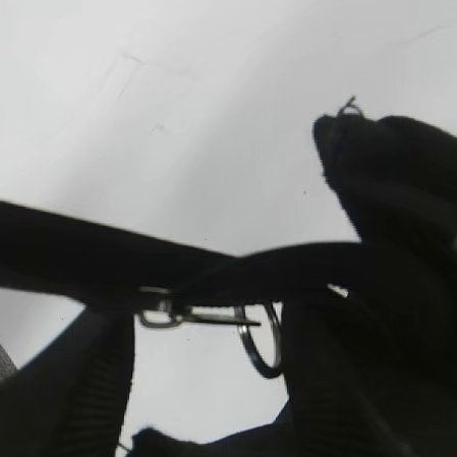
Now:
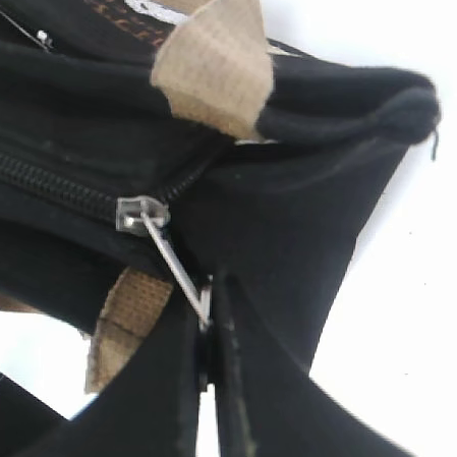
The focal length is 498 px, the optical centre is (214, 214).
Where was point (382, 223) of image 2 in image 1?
out of view
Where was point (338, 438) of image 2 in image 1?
on the gripper
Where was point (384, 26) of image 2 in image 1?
out of view
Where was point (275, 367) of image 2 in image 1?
on the gripper
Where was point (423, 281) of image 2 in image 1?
out of view
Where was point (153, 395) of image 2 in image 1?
on the gripper
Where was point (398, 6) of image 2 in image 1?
out of view
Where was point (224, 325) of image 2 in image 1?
on the gripper
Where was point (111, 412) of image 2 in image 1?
on the gripper
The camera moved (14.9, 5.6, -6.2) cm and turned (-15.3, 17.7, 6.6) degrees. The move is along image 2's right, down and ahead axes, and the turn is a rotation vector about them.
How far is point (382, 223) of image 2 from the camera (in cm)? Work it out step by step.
Match in image 1: out of view, so can't triangulate
Depth ≈ 29.7 cm
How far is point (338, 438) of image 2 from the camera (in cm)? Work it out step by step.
Match in image 1: it moves with the camera, so can't triangulate
Depth ≈ 6.1 cm
